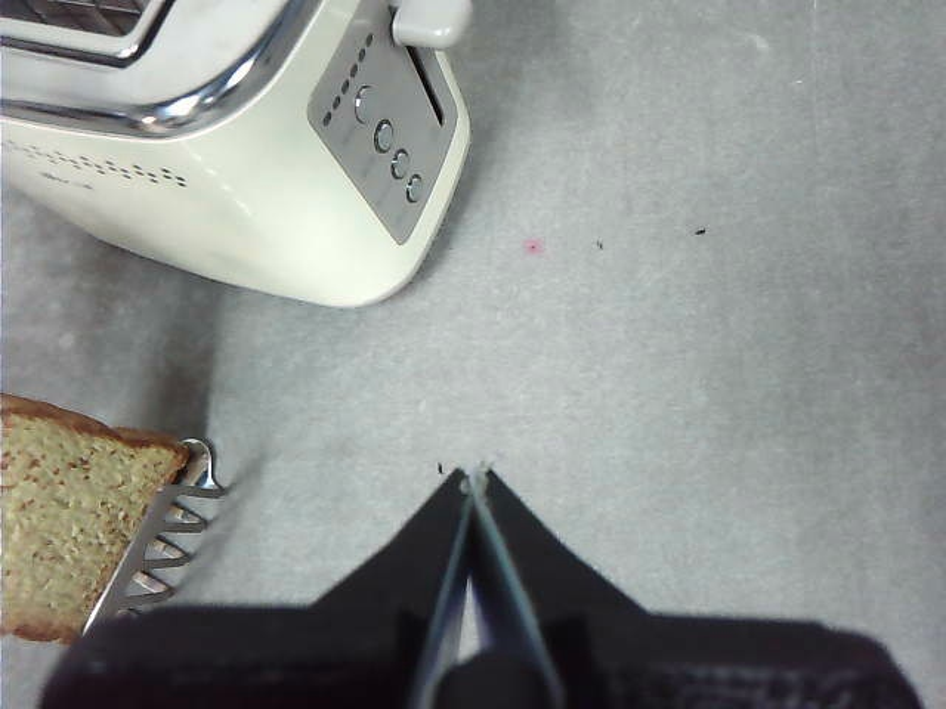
Which way in the image would the bread at (73, 519) need to slide to cover the toaster at (222, 163), left or right?
Answer: right
From the camera's viewpoint, would 'go left of the bread at (73, 519)' be a good hint for finding the toaster at (222, 163)?
Answer: no
